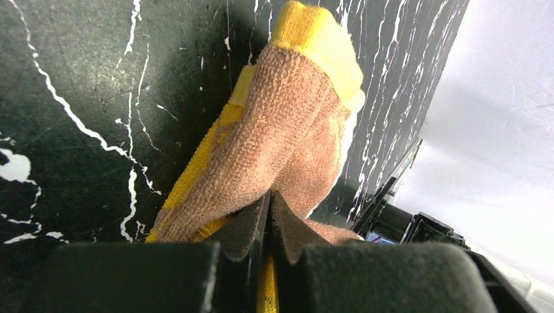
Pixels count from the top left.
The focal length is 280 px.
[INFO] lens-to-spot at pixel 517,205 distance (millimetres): 637
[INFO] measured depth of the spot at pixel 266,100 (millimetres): 90
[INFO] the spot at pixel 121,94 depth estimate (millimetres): 75
